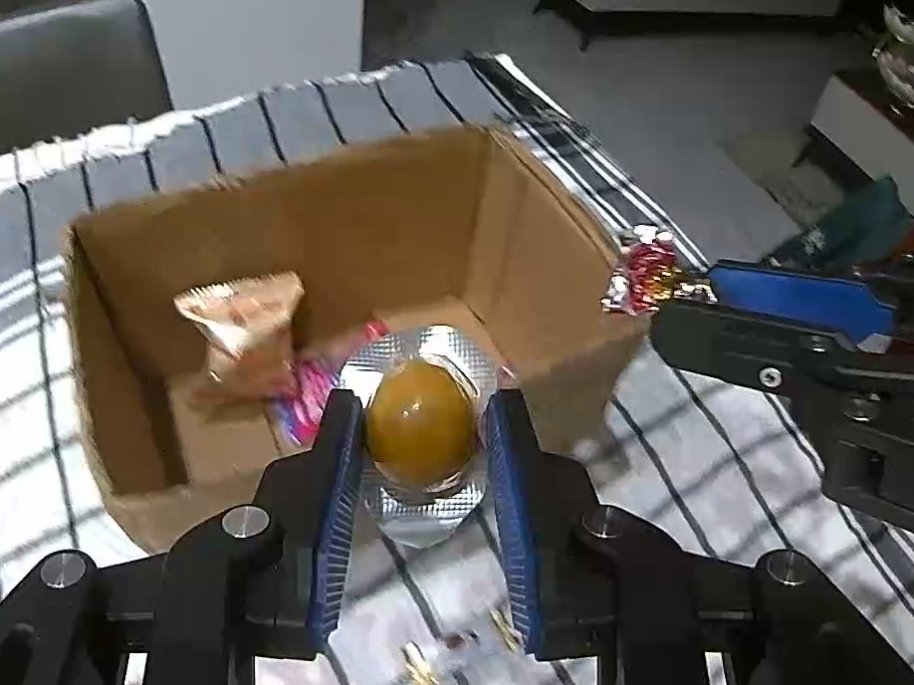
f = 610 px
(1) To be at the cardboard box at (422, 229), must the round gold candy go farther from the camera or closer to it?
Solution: Farther
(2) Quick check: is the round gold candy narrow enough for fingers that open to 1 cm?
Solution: No
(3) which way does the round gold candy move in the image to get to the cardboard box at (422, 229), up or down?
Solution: Up
